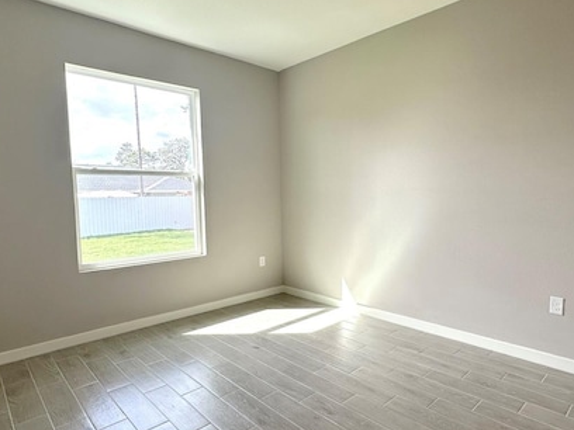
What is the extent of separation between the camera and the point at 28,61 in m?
2.83

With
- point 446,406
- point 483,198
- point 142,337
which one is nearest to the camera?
point 446,406

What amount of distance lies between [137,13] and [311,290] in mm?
3090

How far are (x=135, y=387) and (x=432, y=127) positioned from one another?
2861 millimetres

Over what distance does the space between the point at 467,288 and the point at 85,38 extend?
364 cm

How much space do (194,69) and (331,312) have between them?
2.80 metres

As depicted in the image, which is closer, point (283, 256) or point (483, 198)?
point (483, 198)

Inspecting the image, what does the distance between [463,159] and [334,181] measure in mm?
1388

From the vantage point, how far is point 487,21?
243 centimetres

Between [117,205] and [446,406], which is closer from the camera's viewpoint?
[446,406]

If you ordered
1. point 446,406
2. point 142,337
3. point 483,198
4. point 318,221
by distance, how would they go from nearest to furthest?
point 446,406 → point 483,198 → point 142,337 → point 318,221

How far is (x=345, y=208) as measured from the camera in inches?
142

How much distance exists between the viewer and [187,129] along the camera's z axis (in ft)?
12.2

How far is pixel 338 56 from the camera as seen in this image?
355 centimetres

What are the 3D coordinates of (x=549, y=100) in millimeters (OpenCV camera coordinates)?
(1744, -757, 2159)

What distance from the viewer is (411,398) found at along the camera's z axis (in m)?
2.00

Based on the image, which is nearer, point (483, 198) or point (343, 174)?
point (483, 198)

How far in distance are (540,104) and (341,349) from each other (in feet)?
7.42

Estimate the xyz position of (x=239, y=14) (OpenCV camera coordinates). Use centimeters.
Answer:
(-35, -160, 291)

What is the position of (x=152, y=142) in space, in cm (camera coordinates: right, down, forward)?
(-122, -67, 347)

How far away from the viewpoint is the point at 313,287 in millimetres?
4068

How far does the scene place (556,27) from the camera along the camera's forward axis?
211 centimetres

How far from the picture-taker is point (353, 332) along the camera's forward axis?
3.04 m
